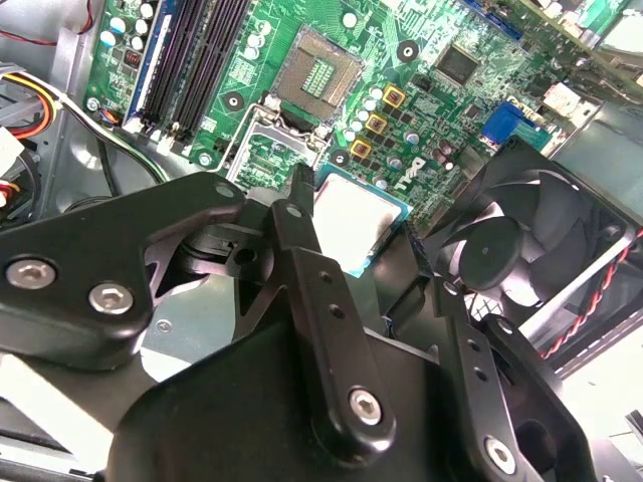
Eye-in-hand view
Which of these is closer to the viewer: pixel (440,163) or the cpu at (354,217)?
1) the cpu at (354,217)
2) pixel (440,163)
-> 1) the cpu at (354,217)
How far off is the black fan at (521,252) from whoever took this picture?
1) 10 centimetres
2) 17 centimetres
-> 2) 17 centimetres
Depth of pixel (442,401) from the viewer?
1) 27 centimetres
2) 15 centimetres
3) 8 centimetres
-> 3) 8 centimetres
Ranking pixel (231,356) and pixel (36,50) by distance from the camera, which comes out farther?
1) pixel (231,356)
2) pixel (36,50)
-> 2) pixel (36,50)
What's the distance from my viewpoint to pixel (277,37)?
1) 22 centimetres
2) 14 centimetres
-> 1) 22 centimetres
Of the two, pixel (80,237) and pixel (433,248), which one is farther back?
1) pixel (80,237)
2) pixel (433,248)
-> 2) pixel (433,248)
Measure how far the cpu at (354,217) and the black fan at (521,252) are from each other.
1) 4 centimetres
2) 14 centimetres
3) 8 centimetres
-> 3) 8 centimetres
